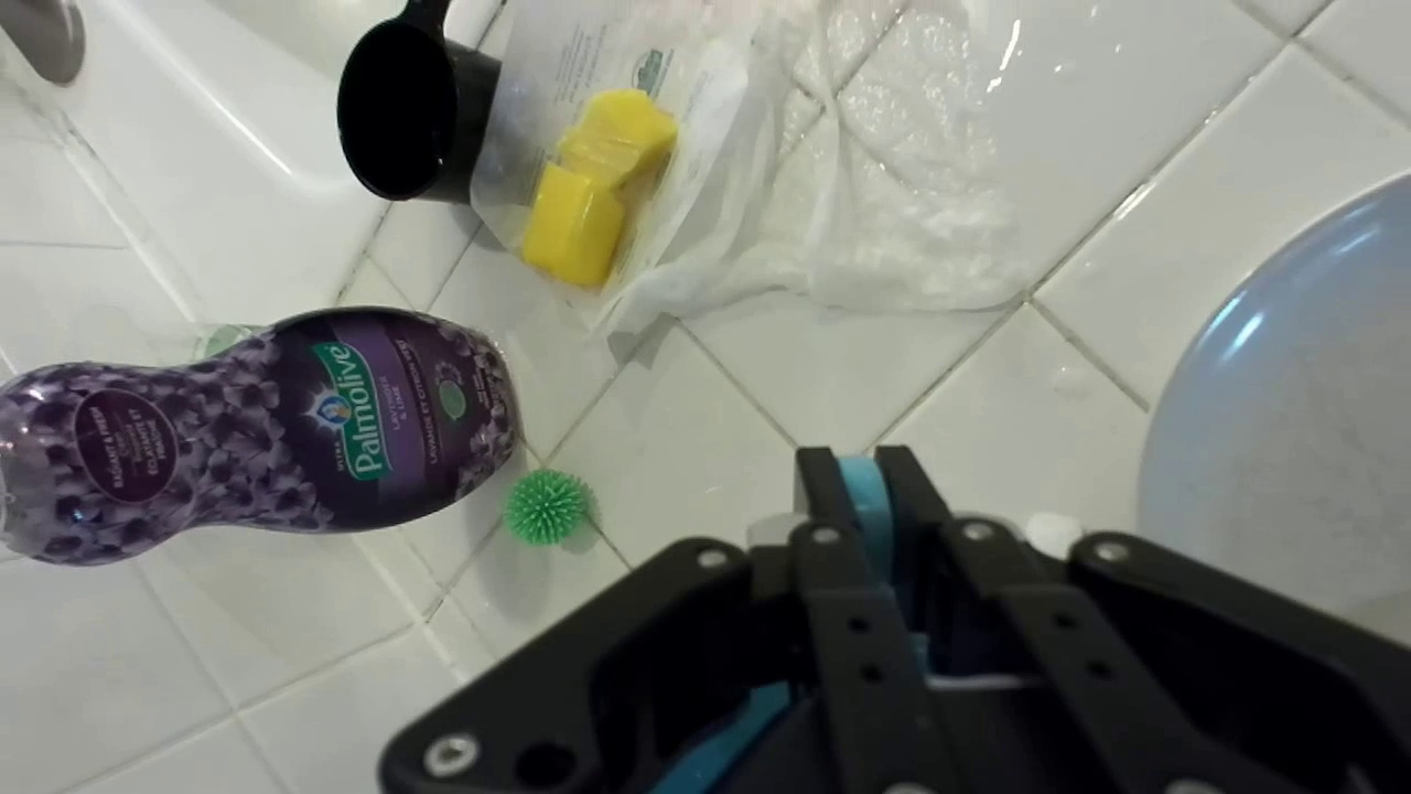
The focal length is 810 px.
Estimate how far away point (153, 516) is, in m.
0.268
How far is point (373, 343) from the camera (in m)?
0.361
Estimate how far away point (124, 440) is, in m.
0.261
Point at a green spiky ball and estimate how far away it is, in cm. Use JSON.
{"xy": [551, 497], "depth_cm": 39.4}
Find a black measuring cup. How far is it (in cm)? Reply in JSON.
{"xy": [419, 81], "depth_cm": 37.3}
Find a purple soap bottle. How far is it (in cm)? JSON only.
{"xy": [340, 426], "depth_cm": 33.4}
